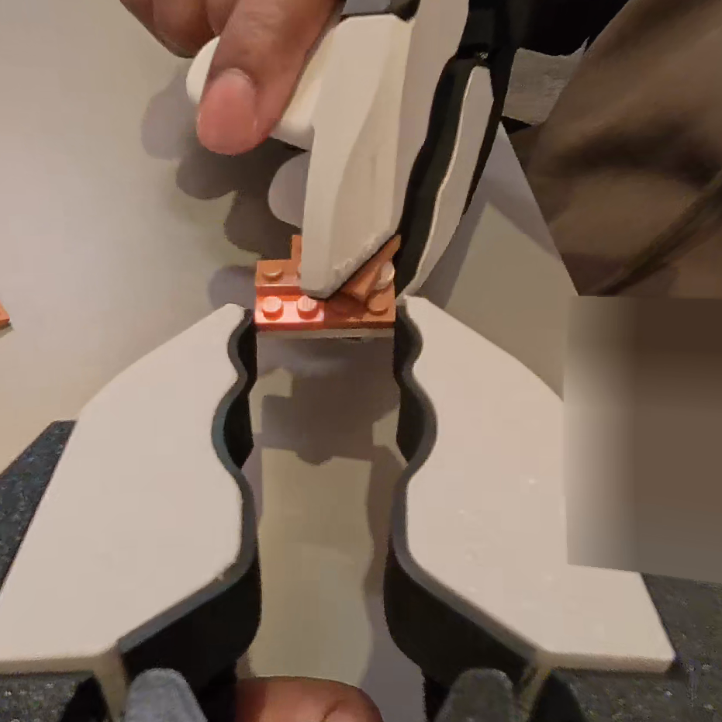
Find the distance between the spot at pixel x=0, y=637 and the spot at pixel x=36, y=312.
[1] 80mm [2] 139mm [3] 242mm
[2] 139mm
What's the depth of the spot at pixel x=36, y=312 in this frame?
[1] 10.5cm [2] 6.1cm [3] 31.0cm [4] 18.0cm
[4] 18.0cm
